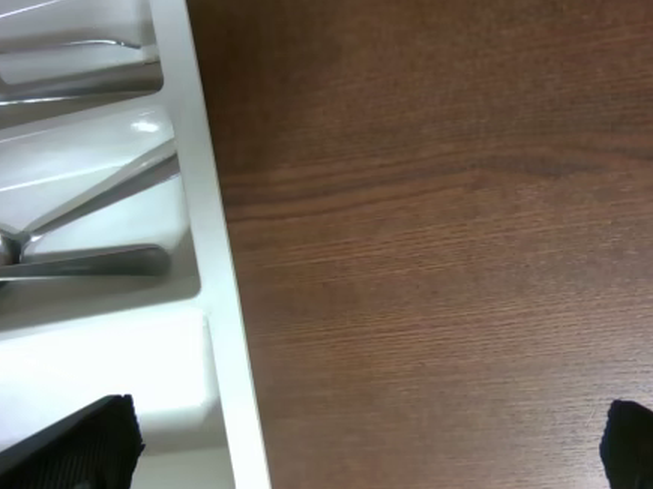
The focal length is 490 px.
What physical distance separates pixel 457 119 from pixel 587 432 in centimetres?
18.7

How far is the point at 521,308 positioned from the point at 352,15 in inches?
7.54

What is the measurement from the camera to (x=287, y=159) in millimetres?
287

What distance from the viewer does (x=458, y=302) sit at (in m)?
0.268

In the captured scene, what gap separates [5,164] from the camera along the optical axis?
298mm

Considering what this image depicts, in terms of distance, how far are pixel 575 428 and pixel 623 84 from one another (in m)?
0.189

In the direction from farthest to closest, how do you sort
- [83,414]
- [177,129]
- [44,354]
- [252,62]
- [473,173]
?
[44,354] > [252,62] > [473,173] > [177,129] > [83,414]

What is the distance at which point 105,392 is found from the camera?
0.312m

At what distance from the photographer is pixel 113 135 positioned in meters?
0.279

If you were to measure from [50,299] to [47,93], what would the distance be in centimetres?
12.7

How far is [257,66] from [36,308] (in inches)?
8.00

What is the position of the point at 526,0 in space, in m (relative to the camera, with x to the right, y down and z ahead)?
(0.110, -0.134, 0.258)

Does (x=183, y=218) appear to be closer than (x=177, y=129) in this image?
No

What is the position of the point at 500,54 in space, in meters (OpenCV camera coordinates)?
(0.097, -0.105, 0.261)

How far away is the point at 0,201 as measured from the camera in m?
0.324

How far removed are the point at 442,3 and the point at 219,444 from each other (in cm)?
28.7

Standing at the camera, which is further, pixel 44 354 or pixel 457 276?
pixel 44 354

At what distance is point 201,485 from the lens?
0.262 m

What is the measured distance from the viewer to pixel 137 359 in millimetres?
307

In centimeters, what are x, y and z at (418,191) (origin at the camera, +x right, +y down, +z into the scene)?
(5.2, -3.0, 27.2)

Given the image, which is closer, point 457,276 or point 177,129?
point 177,129

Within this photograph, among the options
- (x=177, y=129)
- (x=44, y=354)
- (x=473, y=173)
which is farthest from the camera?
(x=44, y=354)

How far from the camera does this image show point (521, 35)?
0.259 m
